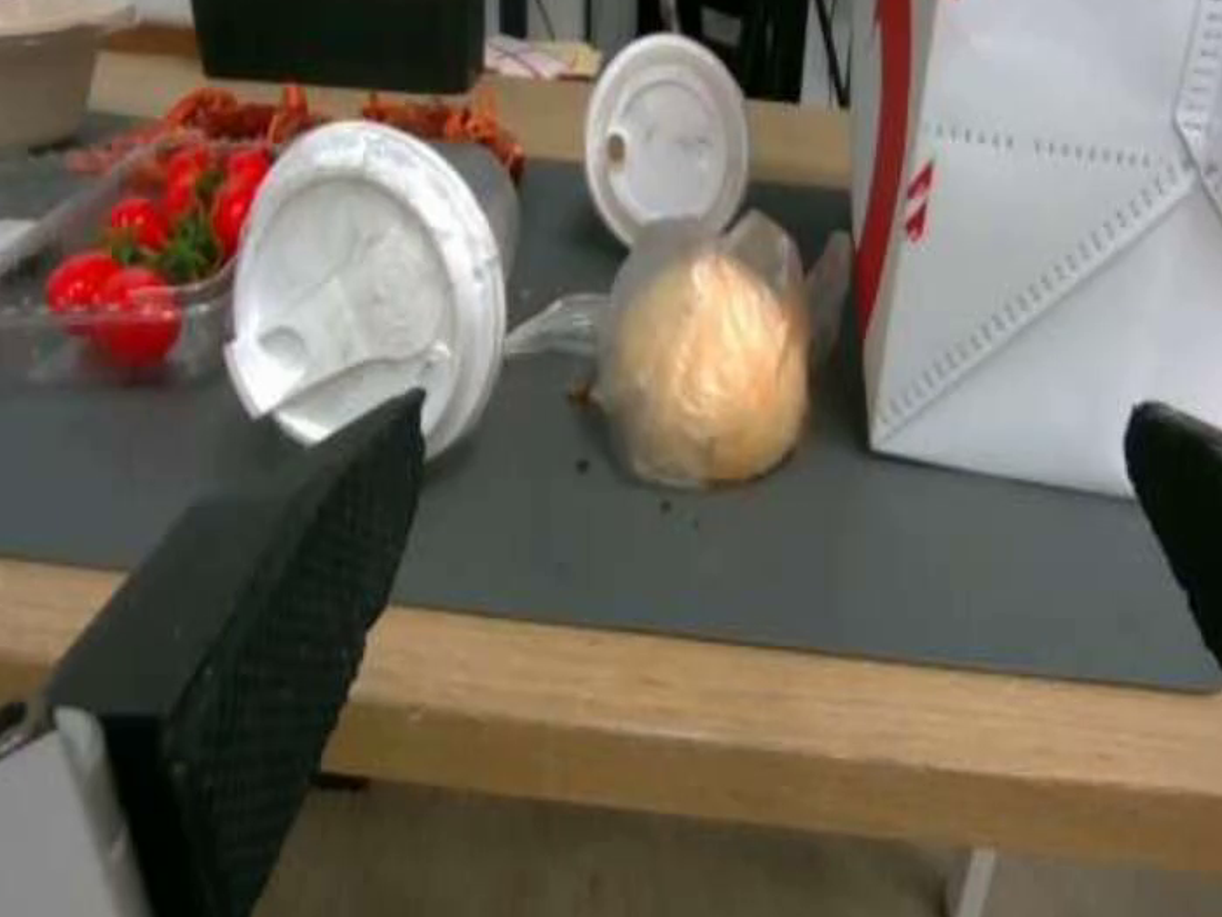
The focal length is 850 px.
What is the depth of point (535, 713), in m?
0.22
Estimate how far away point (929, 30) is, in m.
0.27
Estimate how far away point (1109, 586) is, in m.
0.28
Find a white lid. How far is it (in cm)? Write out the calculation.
Position in the image: (665, 107)
Endpoints: (586, 147), (745, 127)
Size in the image = √((745 − 586)² + (147 − 127)²) = 160 px
Physical size ≈ 8.6 cm
Depth = focal length × physical size ÷ size in the image = 850 × 8.6 ÷ 160 = 45.7 cm
